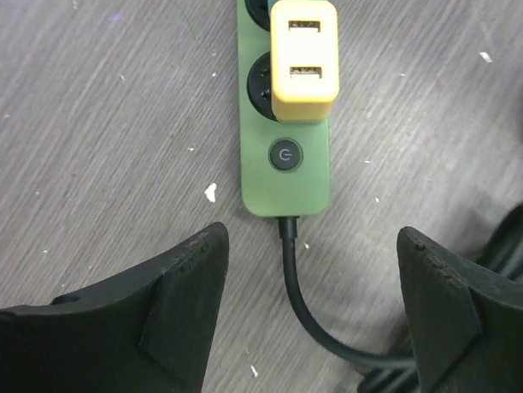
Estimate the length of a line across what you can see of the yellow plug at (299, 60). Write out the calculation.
Real size: about 2.5 cm
Opposite edges: (271, 61), (338, 60)
Apparent size = sqrt((338 - 271)^2 + (61 - 60)^2) = 67 px
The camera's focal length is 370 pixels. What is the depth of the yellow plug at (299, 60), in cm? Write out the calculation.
Depth = focal length * real size / apparent size = 370 * 2.5 / 67 = 13.8 cm
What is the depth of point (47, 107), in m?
0.205
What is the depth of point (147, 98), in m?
0.209
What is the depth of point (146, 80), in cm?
20.9
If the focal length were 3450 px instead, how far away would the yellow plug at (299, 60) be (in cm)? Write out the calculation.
Depth = focal length * real size / apparent size = 3450 * 2.5 / 67 = 128.7 cm
